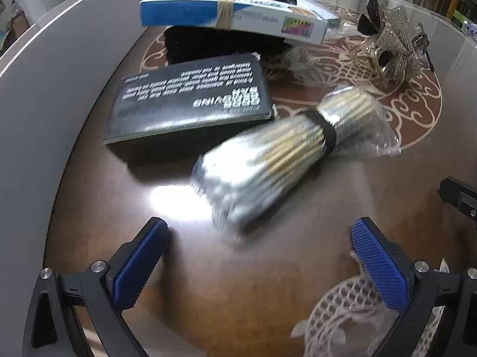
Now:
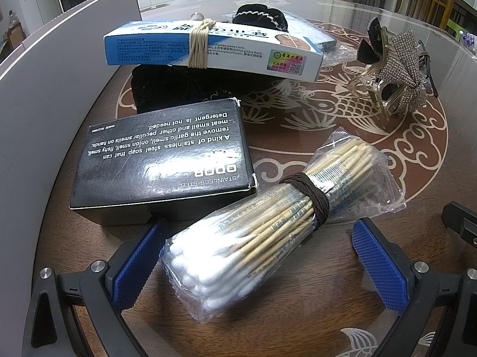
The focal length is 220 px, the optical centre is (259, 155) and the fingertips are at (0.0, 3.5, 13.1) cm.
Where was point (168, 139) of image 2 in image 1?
[199, 83]
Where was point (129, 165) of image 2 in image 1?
[164, 103]
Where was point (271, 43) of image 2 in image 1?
[285, 11]
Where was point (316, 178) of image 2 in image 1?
[325, 113]
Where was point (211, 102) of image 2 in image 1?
[236, 56]
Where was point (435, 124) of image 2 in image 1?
[430, 92]
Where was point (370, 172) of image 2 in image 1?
[370, 117]
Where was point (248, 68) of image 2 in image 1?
[266, 30]
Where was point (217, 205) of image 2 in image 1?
[243, 130]
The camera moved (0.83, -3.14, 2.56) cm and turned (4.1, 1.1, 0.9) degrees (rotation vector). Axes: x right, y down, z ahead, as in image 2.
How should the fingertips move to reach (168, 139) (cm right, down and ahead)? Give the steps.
Match in image 1: (199, 83)
Lens distortion: too large to triangulate
Estimated depth ≈ 12.3 cm
Right of the camera ≈ -5.4 cm
Down from the camera ≈ -0.9 cm
From the fingertips = (right, down, depth) − fingertips = (-5.4, -0.9, 12.3) − (0.0, 3.5, 13.1) = (-5.4, -4.4, -0.8) cm
Between the fingers? no
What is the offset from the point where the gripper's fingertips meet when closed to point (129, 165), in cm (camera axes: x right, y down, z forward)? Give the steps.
Match in image 1: (164, 103)
Lens distortion: too large to triangulate
Estimated depth ≈ 11.3 cm
Right of the camera ≈ -7.6 cm
Down from the camera ≈ 0.6 cm
From the fingertips = (right, down, depth) − fingertips = (-7.6, 0.6, 11.3) − (0.0, 3.5, 13.1) = (-7.6, -2.9, -1.8) cm
Between the fingers? no
